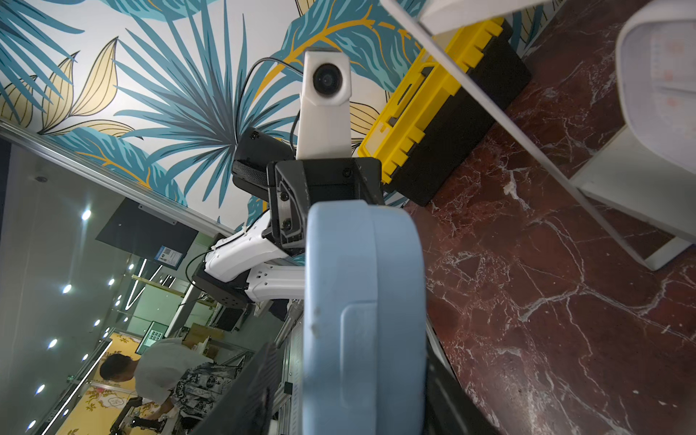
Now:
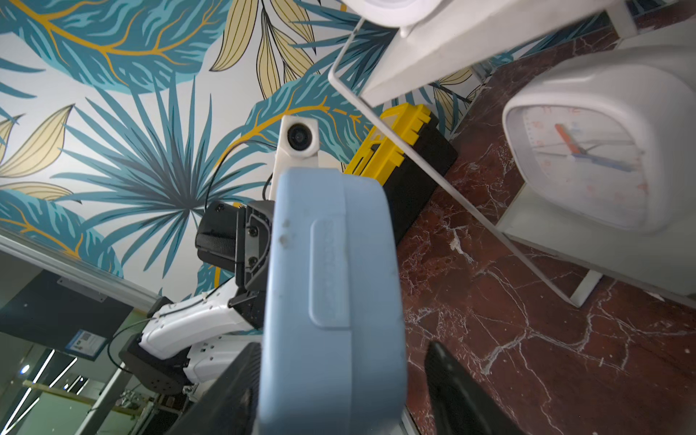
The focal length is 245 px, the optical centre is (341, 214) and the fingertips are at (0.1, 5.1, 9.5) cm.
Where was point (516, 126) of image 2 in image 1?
[637, 49]
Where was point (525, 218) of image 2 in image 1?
[614, 174]
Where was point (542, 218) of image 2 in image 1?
[639, 178]
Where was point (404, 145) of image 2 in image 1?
[460, 73]
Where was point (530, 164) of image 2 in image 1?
[643, 102]
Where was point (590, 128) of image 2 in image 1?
out of view
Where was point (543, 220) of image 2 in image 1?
[641, 180]
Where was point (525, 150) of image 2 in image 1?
[640, 83]
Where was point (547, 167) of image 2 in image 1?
[668, 108]
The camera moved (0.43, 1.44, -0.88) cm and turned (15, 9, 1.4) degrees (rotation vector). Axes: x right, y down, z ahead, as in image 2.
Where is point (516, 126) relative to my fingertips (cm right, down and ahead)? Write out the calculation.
Match in image 1: (637, 49)
Lens distortion: small, but non-square pixels can throw off triangulation
Depth by eye ≈ 17.8 cm
Right of the camera ≈ 12.8 cm
Down from the camera ≈ -6.0 cm
Offset = (right, down, depth) − fingertips = (12.8, -6.0, 17.8) − (0.1, 5.1, 9.5) = (12.7, -11.1, 8.3) cm
Between the fingers? no
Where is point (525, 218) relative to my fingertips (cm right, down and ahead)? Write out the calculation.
Match in image 1: (614, 174)
Lens distortion: small, but non-square pixels can throw off triangulation
Depth by eye ≈ 21.3 cm
Right of the camera = (x − centre x) × depth ÷ focal length = (525 − 341) × 21.3 ÷ 245 = 16.0 cm
Down from the camera = (y − centre y) × depth ÷ focal length = (218 − 214) × 21.3 ÷ 245 = 0.3 cm
Offset = (right, down, depth) − fingertips = (16.0, 0.3, 21.3) − (0.1, 5.1, 9.5) = (15.9, -4.8, 11.8) cm
Between the fingers? no
